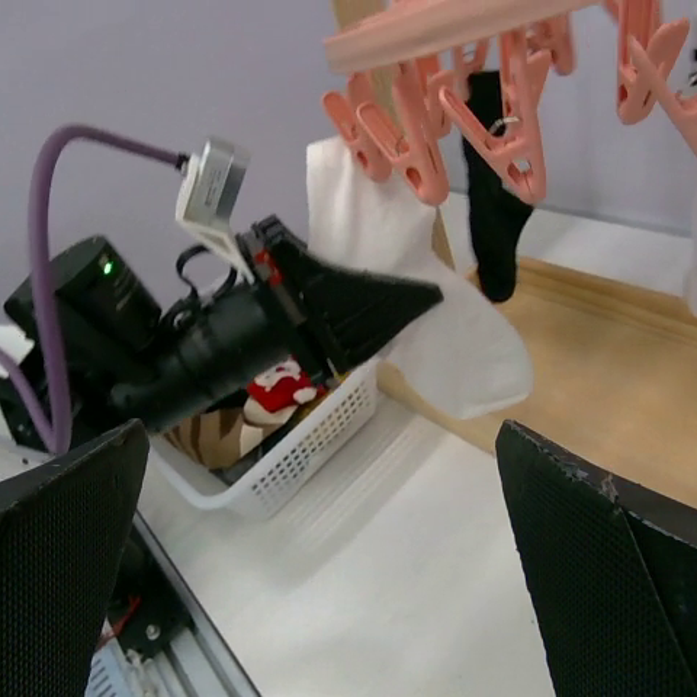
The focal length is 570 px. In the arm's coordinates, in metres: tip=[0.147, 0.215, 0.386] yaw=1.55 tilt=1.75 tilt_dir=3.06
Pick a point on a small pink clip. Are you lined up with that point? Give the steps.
Small pink clip: at (341, 108)
Spot straight below the gripper: below the image
Offset right in the image ~ 0.014 m
Offset up in the image ~ 0.229 m
Image right, in the arm's axes = (cos(yaw), sin(yaw)) = (cos(1.55), sin(1.55)) = (0.021, 1.000)
Image up, in the arm's axes = (-sin(yaw), cos(yaw)) = (-1.000, 0.021)
Move = offset right * image right + offset up * image up = 0.014 * (0.021, 1.000) + 0.229 * (-1.000, 0.021) = (-0.229, 0.019) m
Target = tip + move = (0.147, 0.215) + (-0.229, 0.019) = (-0.082, 0.234) m
Length of the move = sqrt((-0.229)**2 + 0.019**2) = 0.230 m
Lined up (within 0.02 m)? 0.230 >= 0.02, so no
